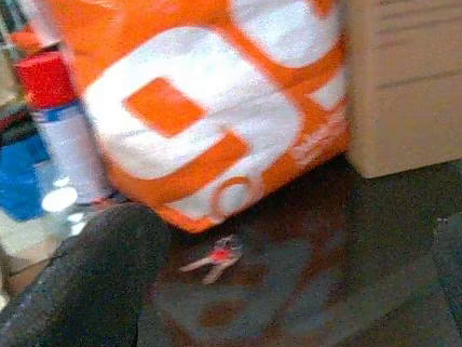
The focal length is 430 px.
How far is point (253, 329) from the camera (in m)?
0.41
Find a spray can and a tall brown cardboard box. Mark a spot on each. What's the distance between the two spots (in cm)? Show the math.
Spray can: pixel (66, 132), depth ≈ 52.2 cm
Tall brown cardboard box: pixel (433, 2), depth ≈ 46.1 cm
Difference across the image ≈ 44.2 cm
Depth difference = 52.2 − 46.1 = 6.1 cm
Distance = √(difference across the image² + depth difference²) = √(44.2² + 6.1²) = 44.6 cm
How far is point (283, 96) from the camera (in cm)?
48.2
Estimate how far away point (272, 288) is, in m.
0.44
